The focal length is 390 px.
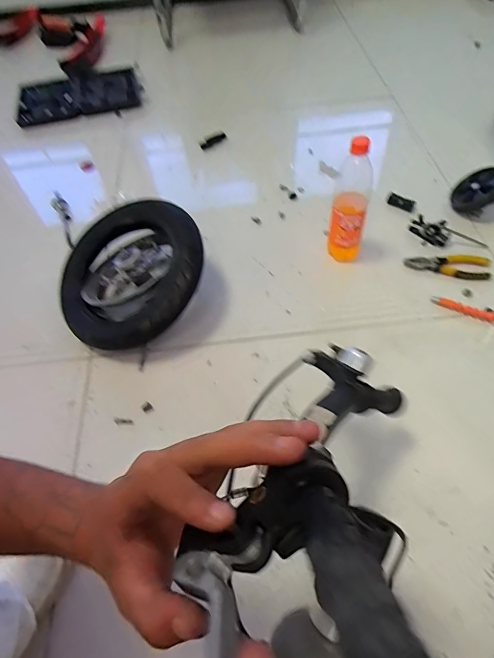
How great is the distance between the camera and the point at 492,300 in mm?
718

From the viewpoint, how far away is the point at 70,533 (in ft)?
0.820

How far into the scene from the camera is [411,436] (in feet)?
1.968

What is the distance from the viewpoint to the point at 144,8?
174.0 cm

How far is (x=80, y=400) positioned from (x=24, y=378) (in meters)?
0.131

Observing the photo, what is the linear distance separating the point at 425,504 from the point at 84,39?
199.4 centimetres

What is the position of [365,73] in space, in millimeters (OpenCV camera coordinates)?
(570, -1234, 1866)

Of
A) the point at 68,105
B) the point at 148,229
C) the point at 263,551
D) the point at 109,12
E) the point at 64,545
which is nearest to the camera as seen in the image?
the point at 263,551

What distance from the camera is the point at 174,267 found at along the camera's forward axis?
2.194ft

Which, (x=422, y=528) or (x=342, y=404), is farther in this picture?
(x=422, y=528)

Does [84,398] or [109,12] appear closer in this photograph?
[84,398]

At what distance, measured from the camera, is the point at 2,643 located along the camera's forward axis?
36.5cm

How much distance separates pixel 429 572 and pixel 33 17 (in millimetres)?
2241

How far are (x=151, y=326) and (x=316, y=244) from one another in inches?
16.02

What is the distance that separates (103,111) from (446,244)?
1.100 meters

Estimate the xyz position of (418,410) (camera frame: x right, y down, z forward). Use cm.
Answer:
(27.3, 13.0, 61.6)

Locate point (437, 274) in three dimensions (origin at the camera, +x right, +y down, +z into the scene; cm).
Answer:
(37.5, -10.9, 76.2)

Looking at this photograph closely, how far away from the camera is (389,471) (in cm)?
57.4

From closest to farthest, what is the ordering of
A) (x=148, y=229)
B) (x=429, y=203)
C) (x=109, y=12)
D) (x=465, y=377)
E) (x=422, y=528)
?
(x=422, y=528) < (x=465, y=377) < (x=148, y=229) < (x=429, y=203) < (x=109, y=12)

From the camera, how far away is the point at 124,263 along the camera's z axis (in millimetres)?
711

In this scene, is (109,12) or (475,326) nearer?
(475,326)

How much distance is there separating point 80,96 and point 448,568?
1640 millimetres

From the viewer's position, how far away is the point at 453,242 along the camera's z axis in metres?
0.796
